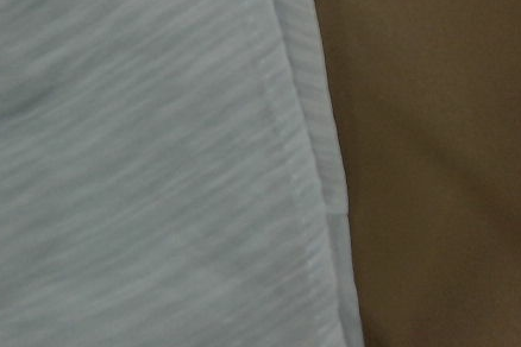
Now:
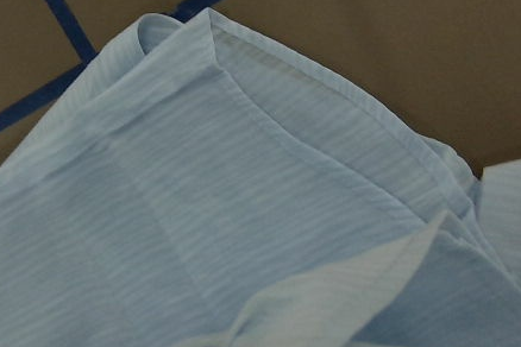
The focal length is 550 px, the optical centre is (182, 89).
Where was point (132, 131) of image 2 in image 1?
out of view
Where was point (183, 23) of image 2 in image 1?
out of view
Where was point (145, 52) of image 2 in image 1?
out of view
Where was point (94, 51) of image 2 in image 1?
out of view
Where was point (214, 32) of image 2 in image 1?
out of view
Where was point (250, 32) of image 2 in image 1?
out of view
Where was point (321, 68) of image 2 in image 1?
out of view
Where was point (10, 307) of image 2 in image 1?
out of view
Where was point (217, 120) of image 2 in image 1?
out of view
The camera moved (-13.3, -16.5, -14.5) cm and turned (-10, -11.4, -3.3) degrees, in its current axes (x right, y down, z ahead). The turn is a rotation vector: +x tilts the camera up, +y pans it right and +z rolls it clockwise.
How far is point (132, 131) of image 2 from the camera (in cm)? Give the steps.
In image 1: out of view, so can't triangulate
Estimated depth ≈ 29.8 cm
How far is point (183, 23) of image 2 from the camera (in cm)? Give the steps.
In image 1: out of view, so can't triangulate
Estimated depth ≈ 28.3 cm
